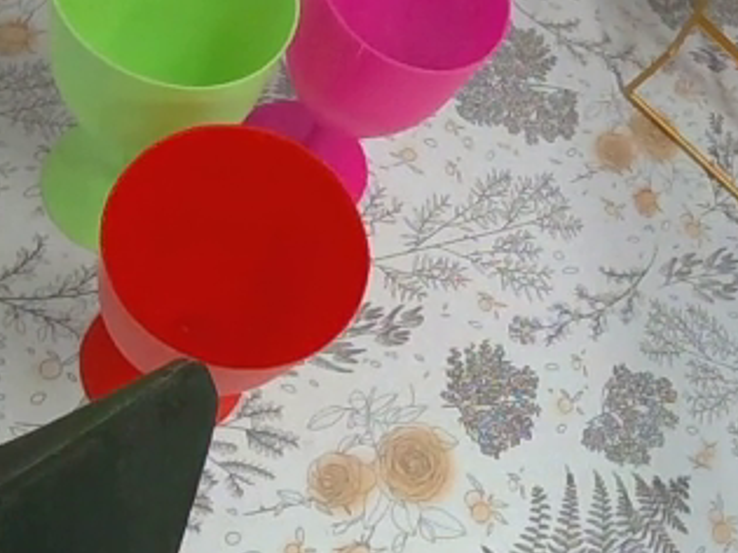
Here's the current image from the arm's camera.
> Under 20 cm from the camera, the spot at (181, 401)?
yes
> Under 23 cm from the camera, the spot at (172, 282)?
no
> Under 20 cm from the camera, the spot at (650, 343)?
no
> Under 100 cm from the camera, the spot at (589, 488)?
yes
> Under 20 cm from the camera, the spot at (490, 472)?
no
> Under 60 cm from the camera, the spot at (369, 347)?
yes
